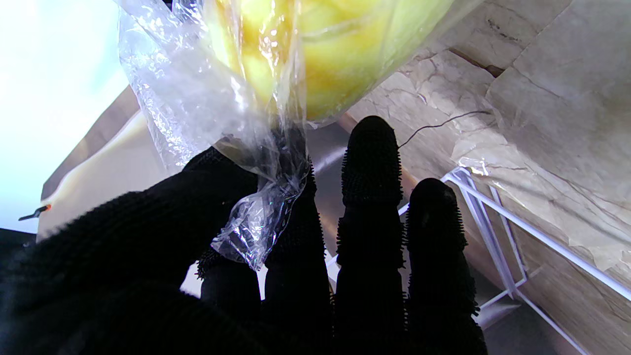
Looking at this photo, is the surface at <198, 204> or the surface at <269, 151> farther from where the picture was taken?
The farther one is the surface at <269, 151>.
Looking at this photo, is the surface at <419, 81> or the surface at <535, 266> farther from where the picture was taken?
The farther one is the surface at <535, 266>.
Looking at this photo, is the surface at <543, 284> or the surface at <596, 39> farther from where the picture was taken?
The farther one is the surface at <543, 284>.
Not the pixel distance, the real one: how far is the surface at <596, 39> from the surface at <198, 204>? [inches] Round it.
I get 6 inches.
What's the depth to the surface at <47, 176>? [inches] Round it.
Roughly 40 inches.
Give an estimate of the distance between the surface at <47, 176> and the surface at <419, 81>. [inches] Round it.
54 inches
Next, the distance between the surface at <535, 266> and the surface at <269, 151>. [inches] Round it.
Somewhere around 14 inches.
